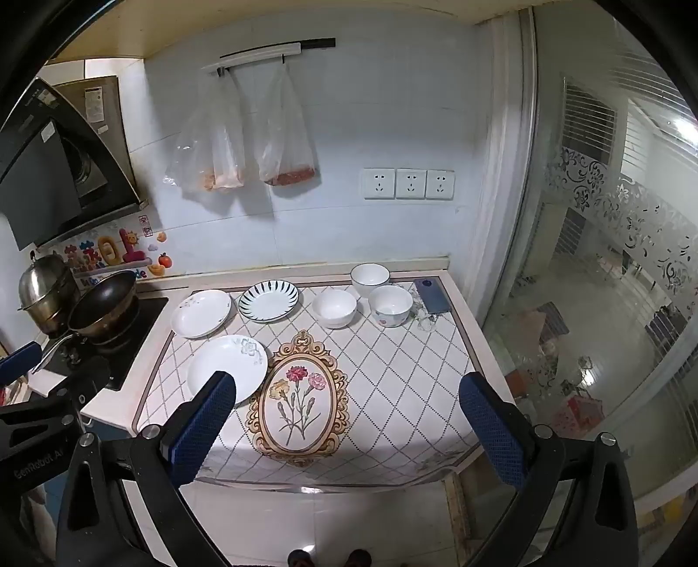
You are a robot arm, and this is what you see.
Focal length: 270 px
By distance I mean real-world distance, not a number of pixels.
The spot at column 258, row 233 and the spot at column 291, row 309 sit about 256 mm from each other.
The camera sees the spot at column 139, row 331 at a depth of 667 mm.
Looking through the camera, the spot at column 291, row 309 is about 722 mm away.
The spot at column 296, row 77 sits 479 mm from the camera.
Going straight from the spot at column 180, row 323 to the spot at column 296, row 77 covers 753 mm.
